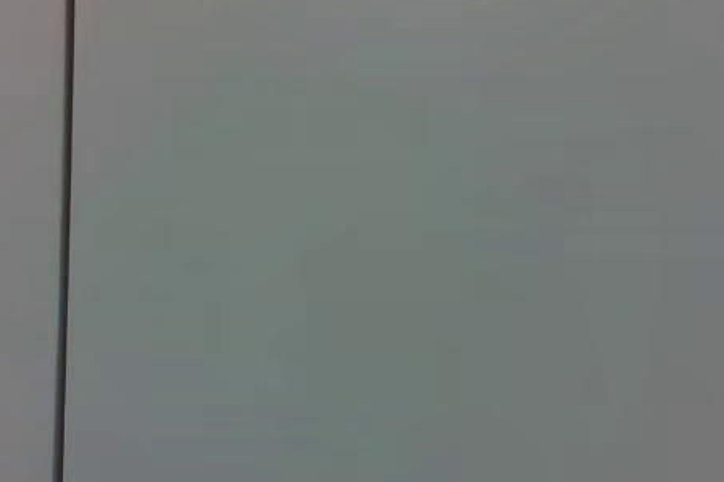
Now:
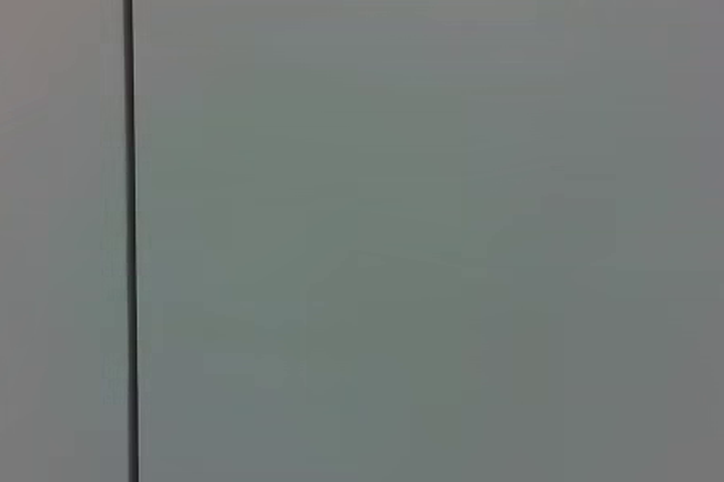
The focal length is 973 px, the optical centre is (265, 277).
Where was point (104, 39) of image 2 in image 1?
[42, 13]
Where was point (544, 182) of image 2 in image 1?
[461, 171]
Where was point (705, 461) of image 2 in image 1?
[602, 442]
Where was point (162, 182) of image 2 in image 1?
[95, 156]
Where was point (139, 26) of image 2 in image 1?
[78, 2]
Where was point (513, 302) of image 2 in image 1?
[428, 285]
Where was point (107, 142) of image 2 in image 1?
[42, 114]
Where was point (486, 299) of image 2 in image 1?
[403, 281]
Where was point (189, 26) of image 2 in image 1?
[127, 4]
